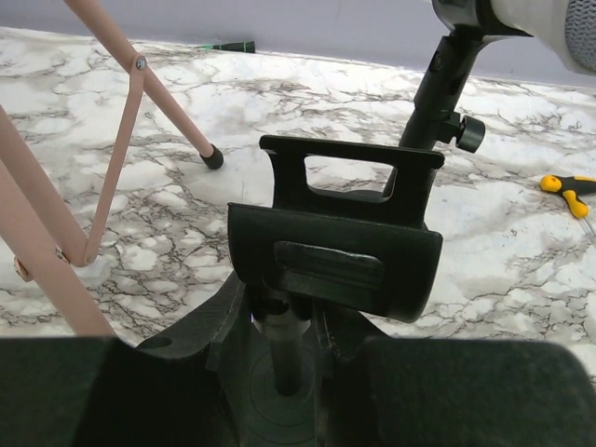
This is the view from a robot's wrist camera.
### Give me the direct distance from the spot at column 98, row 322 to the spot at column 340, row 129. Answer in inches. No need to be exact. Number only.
14

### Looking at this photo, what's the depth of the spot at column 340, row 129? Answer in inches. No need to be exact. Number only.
17

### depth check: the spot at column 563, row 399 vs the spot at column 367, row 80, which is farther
spot at column 367, row 80

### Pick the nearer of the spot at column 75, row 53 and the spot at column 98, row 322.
spot at column 98, row 322

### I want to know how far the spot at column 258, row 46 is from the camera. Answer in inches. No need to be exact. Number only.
21

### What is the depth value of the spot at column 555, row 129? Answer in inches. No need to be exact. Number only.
19

